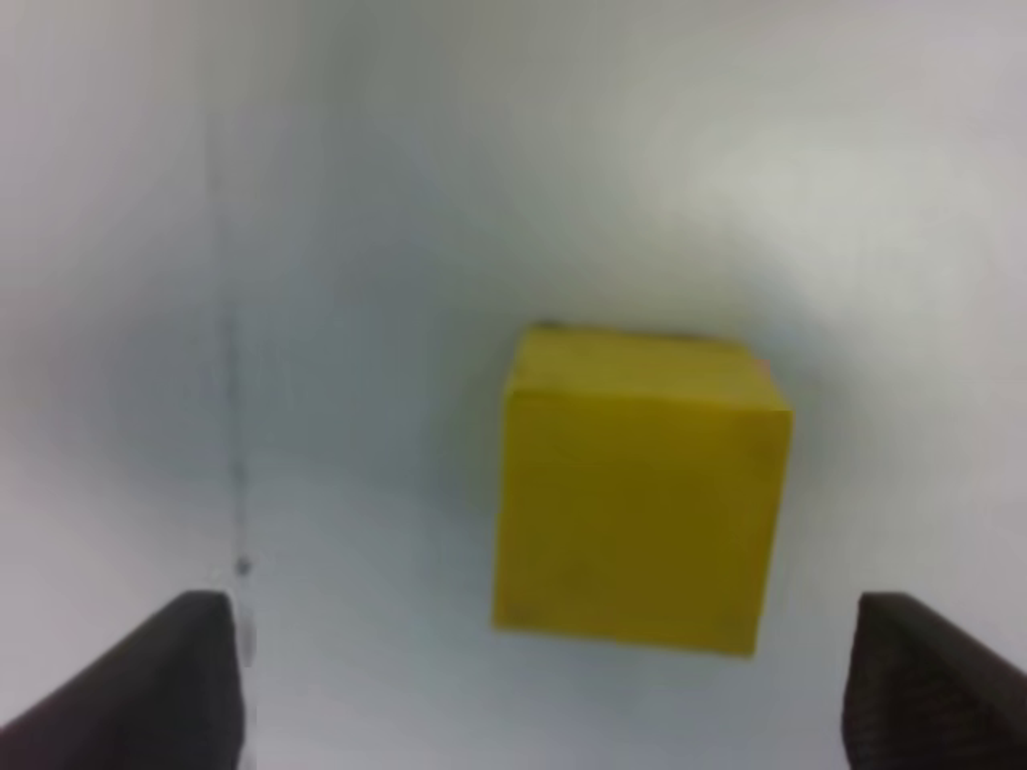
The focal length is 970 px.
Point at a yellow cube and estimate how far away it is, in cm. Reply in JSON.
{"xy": [641, 491], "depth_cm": 15.2}
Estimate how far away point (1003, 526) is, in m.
0.188
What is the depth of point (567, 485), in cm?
15.3
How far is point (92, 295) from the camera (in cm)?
19.1
